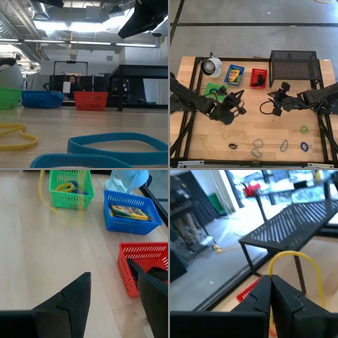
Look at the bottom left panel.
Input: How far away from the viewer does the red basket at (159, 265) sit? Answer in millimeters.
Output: Approximately 368 mm
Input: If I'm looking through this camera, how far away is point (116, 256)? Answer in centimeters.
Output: Approximately 36.5 cm
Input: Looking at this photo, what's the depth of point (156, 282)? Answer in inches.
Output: Approximately 3.2 in
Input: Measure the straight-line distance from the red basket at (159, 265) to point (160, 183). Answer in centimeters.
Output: Approximately 275.4 cm
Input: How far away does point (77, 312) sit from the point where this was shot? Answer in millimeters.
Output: Approximately 70 mm
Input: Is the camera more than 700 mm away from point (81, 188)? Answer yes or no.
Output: No
